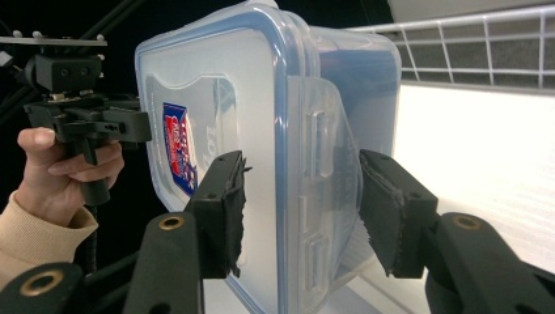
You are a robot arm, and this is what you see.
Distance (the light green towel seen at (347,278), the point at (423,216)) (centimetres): no light green towel in view
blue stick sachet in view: false
